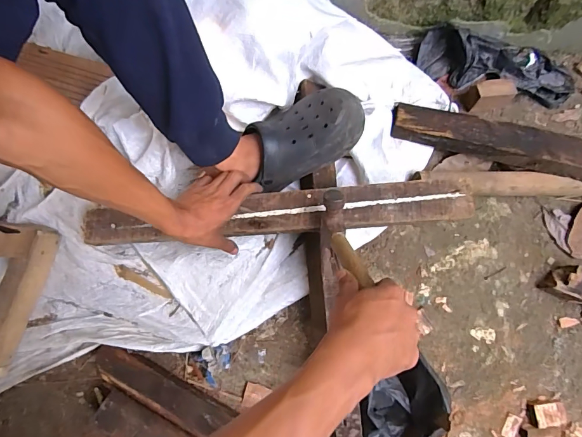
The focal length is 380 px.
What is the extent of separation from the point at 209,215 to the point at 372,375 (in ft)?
1.043

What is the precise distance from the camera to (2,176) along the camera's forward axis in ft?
2.294

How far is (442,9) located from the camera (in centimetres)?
72.3

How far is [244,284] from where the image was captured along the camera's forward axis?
654 mm

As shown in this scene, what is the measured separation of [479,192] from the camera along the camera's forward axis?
699 mm

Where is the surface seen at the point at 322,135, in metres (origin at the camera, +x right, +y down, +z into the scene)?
(0.047, -0.123, 0.563)

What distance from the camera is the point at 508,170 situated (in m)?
0.708

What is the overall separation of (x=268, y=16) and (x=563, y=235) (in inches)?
25.95

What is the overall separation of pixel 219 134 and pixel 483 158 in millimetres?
486

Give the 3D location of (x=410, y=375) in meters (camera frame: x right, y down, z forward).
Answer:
(0.191, 0.251, 0.613)

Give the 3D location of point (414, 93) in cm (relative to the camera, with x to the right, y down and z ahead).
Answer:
(23.1, -23.5, 72.0)

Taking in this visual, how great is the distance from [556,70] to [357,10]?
0.423 metres

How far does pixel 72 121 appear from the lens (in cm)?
33.2

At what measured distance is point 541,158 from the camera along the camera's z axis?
2.174 feet

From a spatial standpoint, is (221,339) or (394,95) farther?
(394,95)

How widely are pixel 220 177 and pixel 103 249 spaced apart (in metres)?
0.278

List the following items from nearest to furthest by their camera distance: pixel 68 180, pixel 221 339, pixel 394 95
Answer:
pixel 68 180 → pixel 221 339 → pixel 394 95

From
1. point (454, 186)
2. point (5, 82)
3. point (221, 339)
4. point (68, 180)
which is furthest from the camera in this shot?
point (221, 339)

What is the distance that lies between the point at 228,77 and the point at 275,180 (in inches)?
6.93

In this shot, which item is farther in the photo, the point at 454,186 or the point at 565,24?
the point at 565,24

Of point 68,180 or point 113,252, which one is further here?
point 113,252

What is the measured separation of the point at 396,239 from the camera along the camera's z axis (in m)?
0.713

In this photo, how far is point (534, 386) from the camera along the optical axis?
2.206ft
